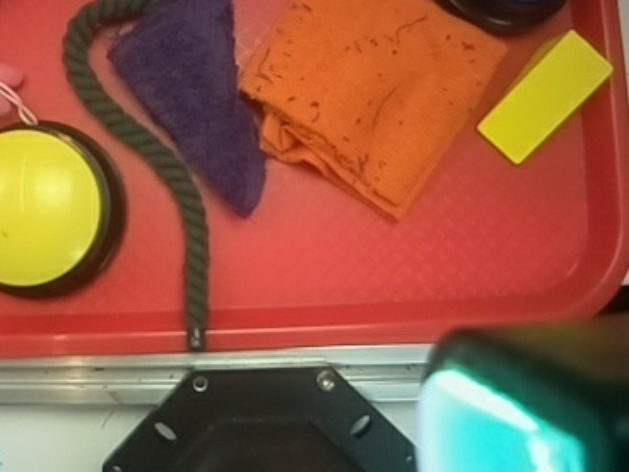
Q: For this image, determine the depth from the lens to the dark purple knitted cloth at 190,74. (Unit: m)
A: The camera is 0.266 metres from the dark purple knitted cloth at 190,74.
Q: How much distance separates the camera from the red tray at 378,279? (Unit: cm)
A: 29.6 centimetres, roughly.
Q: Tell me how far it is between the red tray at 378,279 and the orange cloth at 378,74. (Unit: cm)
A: They're about 10.2 centimetres apart.
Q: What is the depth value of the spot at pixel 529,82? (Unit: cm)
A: The spot at pixel 529,82 sits about 29.3 centimetres away.
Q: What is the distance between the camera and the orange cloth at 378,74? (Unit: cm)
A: I'd estimate 27.9 centimetres.
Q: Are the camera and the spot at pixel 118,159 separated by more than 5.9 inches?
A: Yep.
